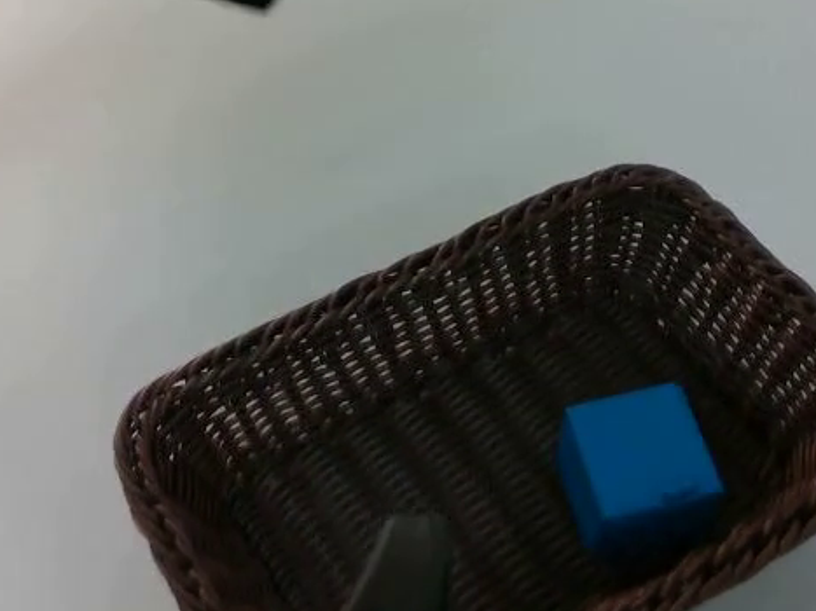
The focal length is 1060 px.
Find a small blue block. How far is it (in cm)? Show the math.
Position in the image: (642, 486)
Edge pixels: (617, 397), (658, 540)
Size in the image = √((658 - 617)² + (540 - 397)²) = 149 px
Physical size ≈ 6.1 cm
Distance from the camera = focal length · physical size / size in the image = 1060 · 6.1 / 149 = 43.4 cm
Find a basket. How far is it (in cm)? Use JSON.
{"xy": [413, 391], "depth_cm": 50.9}
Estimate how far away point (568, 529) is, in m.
0.468
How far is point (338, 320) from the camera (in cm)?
47.1
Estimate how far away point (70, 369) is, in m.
0.530
